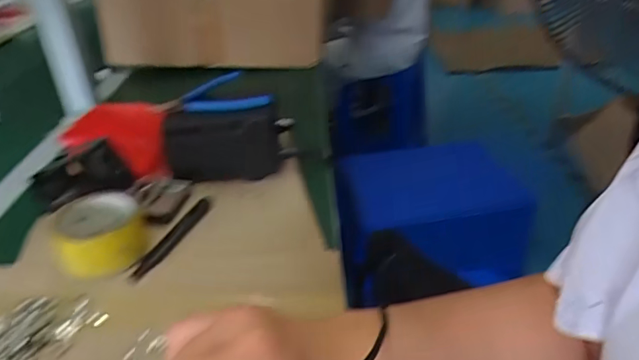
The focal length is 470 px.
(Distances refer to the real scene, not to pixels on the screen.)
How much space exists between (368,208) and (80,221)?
105.3 centimetres

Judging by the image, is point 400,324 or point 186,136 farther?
point 186,136

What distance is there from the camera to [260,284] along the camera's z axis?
0.449 meters

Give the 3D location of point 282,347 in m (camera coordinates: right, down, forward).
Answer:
(-0.023, 0.106, 0.297)

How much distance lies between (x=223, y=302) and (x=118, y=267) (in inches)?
4.61

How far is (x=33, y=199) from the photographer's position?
1.719ft

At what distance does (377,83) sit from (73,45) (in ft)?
4.069

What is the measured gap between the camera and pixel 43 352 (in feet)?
1.247

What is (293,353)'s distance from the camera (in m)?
0.296

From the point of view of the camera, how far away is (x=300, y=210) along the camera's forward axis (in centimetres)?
54.2

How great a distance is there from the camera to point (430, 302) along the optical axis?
0.396 meters

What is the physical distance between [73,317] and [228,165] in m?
0.248

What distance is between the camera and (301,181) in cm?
60.8

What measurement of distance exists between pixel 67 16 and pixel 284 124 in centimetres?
41.2

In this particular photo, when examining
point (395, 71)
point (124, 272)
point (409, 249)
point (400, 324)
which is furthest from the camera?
point (395, 71)

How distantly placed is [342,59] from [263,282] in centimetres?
122.3

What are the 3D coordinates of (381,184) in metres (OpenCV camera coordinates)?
(0.197, 0.014, 1.481)

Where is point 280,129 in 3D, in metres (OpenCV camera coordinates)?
(-0.053, -0.069, 0.634)

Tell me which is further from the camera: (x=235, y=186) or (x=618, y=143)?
(x=618, y=143)

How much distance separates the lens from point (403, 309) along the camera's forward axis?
0.386m

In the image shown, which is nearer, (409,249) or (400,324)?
(400,324)

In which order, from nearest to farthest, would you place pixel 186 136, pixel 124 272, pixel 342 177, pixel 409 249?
1. pixel 124 272
2. pixel 186 136
3. pixel 409 249
4. pixel 342 177

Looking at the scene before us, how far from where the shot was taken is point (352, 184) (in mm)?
1398
